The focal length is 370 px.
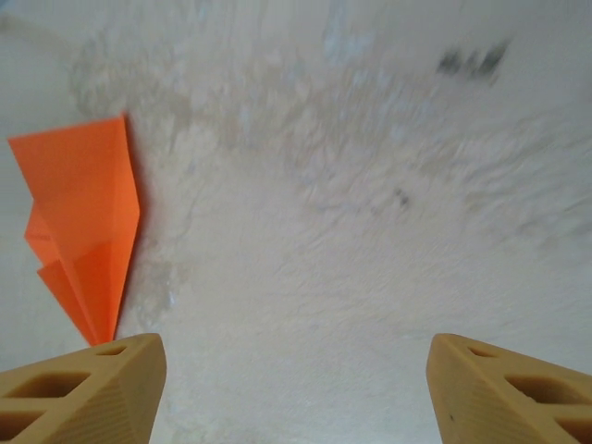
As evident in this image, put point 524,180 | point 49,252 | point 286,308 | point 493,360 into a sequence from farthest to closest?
1. point 49,252
2. point 286,308
3. point 524,180
4. point 493,360

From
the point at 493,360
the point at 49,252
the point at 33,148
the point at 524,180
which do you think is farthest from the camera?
the point at 49,252

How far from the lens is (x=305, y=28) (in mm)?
226

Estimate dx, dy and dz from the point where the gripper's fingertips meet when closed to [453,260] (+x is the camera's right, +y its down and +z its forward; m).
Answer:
(0.078, -0.014, 0.085)

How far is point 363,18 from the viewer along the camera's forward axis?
0.21 m

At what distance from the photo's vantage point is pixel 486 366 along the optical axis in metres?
0.07

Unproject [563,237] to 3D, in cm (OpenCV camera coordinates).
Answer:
(11.8, 0.8, 15.8)

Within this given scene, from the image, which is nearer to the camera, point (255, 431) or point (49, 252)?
point (255, 431)

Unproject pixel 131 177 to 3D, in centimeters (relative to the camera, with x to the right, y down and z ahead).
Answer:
(-13.0, -3.4, 29.0)

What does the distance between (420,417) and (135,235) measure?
230 millimetres

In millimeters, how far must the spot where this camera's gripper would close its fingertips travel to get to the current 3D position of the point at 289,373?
140

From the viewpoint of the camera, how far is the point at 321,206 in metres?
0.21

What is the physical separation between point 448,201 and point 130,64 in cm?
28.1

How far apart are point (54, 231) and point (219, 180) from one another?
0.14m

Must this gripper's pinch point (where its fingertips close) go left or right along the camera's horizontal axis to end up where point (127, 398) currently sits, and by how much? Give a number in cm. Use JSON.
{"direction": "left", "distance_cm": 3.6}

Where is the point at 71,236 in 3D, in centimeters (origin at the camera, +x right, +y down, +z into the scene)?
(-17.6, 1.3, 28.7)

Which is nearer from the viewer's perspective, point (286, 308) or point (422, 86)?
point (422, 86)

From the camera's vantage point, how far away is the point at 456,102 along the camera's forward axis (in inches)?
7.15

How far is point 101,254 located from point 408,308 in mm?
246

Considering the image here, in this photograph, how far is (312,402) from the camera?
212 millimetres

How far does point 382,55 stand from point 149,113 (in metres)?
0.19

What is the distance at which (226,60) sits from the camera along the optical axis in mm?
257

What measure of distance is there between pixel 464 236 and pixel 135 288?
245 mm

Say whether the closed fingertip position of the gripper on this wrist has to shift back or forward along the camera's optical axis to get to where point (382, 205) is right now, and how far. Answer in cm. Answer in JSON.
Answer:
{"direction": "forward", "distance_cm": 10.4}

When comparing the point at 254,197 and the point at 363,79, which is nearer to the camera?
the point at 363,79

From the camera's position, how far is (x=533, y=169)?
0.16m

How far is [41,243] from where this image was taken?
31.1 cm
